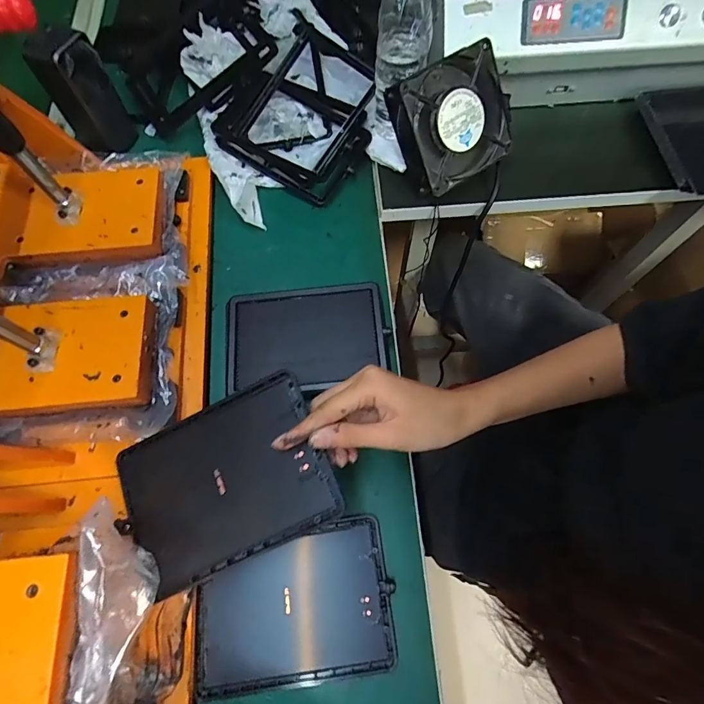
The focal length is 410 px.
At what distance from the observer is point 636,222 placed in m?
0.939

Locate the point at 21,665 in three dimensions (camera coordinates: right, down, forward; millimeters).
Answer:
(-191, 181, 239)

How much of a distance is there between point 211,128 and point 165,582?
1.626 feet

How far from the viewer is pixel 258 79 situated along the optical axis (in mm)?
535

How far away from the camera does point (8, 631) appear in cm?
24.7

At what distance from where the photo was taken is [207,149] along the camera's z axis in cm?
51.5

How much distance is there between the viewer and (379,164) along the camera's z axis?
0.517 m

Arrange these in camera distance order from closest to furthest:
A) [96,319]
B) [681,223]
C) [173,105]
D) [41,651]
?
1. [41,651]
2. [96,319]
3. [173,105]
4. [681,223]

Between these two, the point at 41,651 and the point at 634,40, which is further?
the point at 634,40

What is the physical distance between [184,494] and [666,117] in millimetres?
708

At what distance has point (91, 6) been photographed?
665 millimetres

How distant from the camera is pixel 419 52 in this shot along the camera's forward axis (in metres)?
0.455

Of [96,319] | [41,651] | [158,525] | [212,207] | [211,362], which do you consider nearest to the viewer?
[41,651]

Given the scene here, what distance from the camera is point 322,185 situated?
0.492 m

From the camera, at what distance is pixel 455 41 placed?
0.468 meters

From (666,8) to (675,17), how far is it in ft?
0.059

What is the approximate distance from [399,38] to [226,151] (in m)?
0.237

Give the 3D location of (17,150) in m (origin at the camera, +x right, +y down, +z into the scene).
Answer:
(-0.285, -0.171, 0.353)

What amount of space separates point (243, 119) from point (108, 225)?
228mm

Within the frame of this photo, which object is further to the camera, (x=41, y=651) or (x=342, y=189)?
(x=342, y=189)

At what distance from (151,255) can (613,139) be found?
576mm

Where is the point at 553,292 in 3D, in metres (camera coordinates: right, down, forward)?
(0.272, -0.080, 0.560)

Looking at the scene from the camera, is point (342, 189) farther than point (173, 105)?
No
